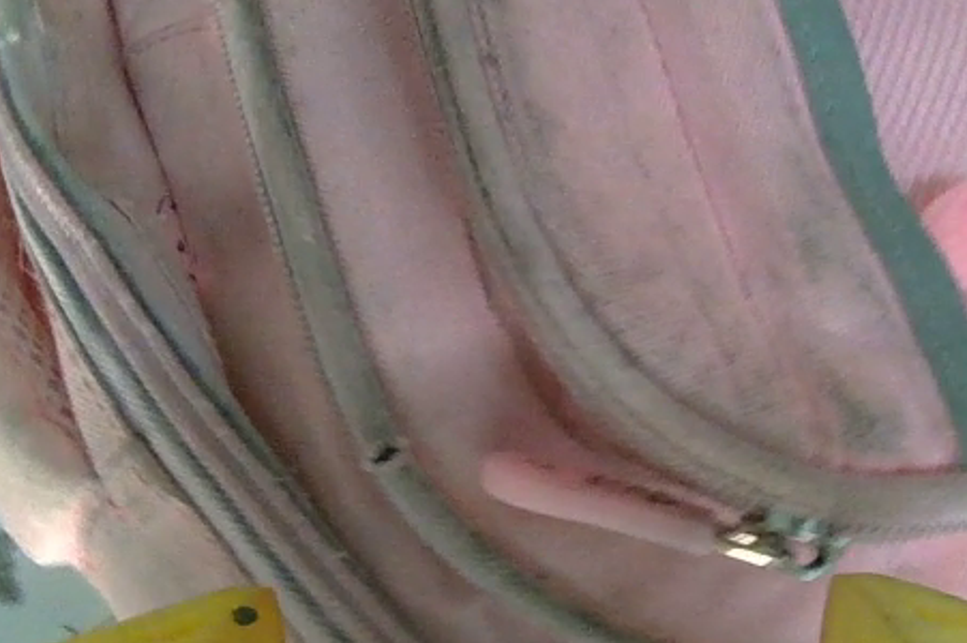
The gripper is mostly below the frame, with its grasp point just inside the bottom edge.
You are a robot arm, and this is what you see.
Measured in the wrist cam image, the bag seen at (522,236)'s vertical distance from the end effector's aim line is 1.3in up.
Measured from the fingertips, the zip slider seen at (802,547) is 1.4in away.
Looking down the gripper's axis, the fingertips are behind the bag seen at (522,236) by 1.3in.
